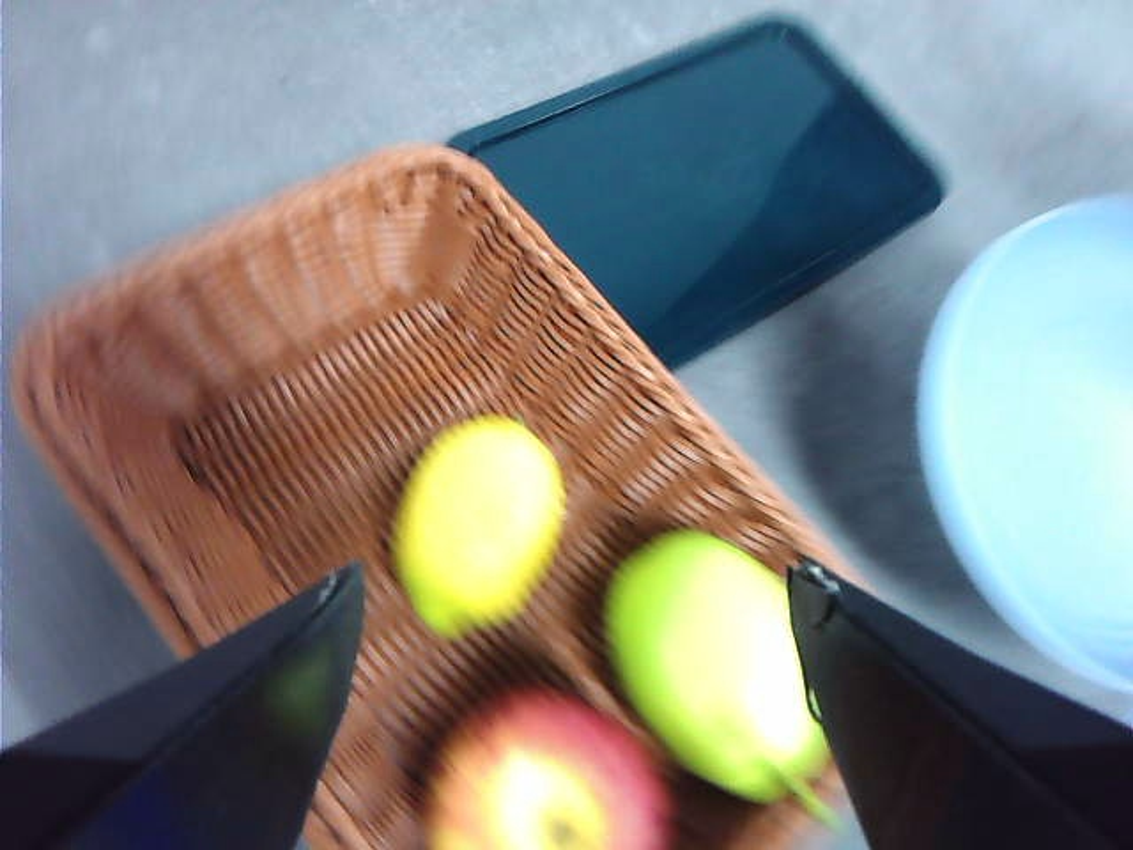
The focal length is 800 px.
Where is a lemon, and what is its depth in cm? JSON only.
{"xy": [480, 521], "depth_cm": 28.5}
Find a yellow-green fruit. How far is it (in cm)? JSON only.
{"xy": [717, 664], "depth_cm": 26.2}
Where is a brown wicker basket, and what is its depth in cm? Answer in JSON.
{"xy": [268, 319], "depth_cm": 33.9}
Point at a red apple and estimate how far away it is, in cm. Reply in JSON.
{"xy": [540, 787], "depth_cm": 24.0}
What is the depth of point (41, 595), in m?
0.303
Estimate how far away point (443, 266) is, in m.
0.367
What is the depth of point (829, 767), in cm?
26.4
